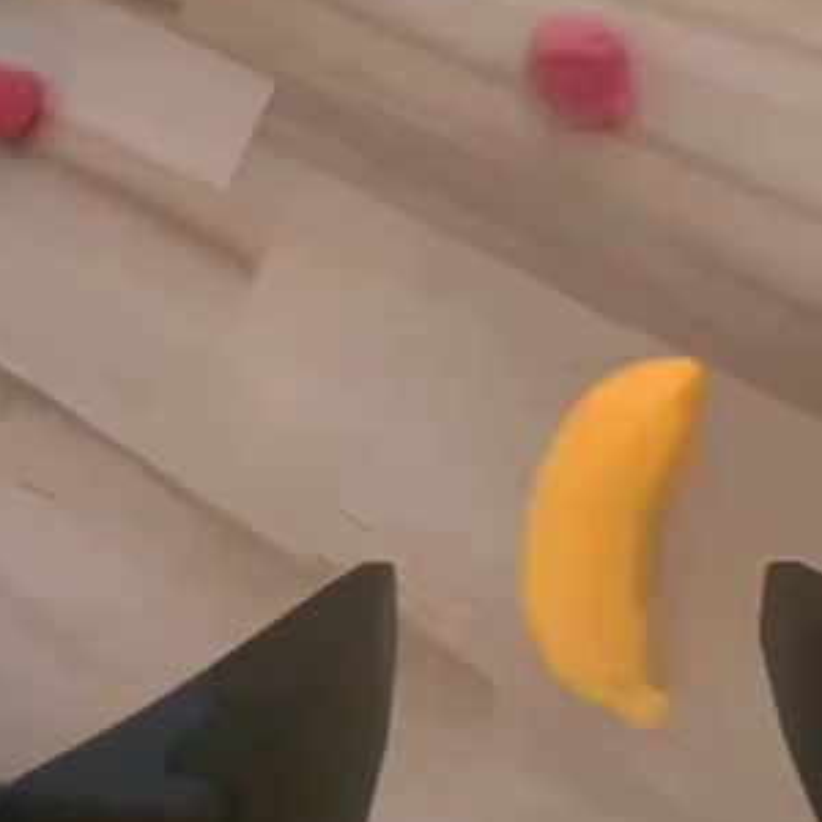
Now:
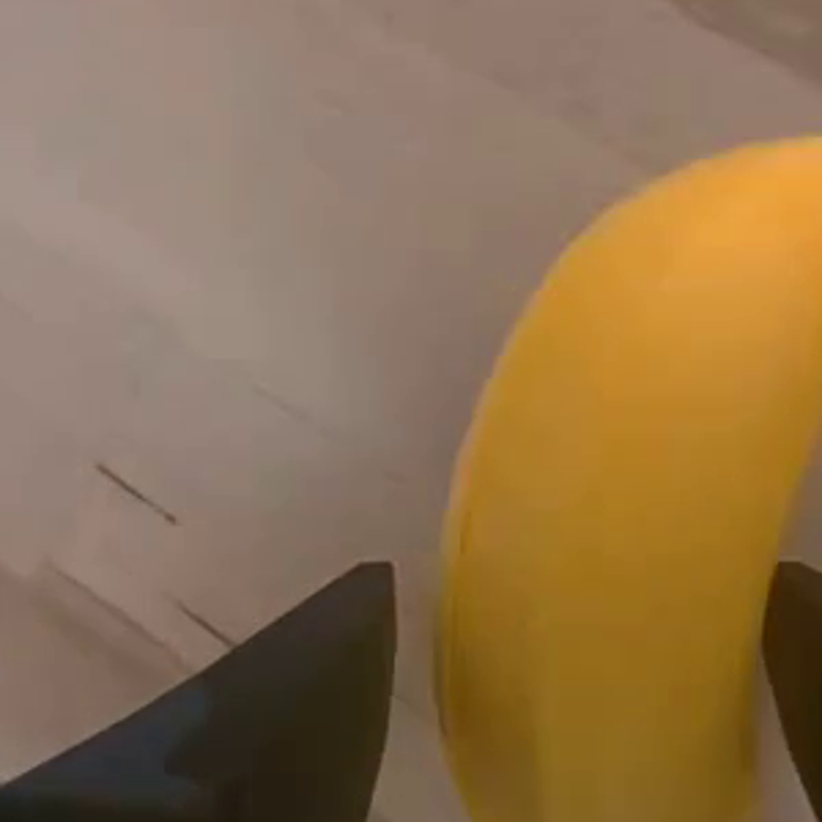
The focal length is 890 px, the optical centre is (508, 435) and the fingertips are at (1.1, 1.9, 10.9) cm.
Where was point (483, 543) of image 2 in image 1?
[536, 530]
